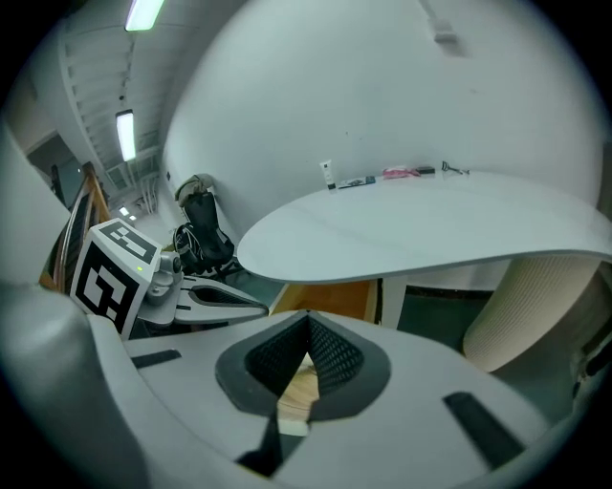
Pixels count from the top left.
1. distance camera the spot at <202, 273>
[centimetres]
130.9 centimetres
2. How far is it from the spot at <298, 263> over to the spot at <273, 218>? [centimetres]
30.3 centimetres
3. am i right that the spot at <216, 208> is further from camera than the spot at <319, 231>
yes
